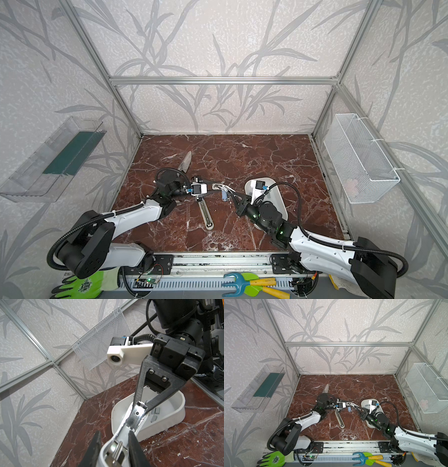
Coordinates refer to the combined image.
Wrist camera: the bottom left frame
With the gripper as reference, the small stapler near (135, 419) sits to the right.
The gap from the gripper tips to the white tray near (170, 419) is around 23.0cm.
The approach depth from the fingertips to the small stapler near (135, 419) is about 2.7cm.
